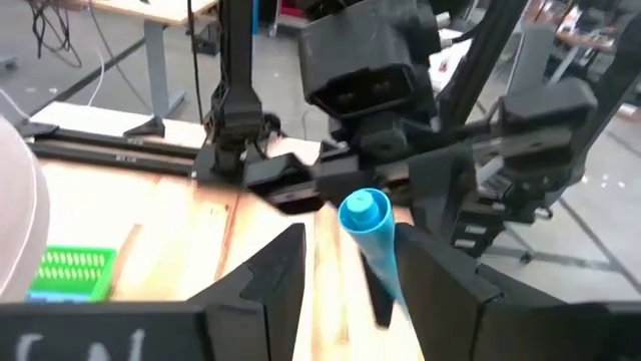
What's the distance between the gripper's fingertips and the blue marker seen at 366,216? Approx. 10 millimeters.
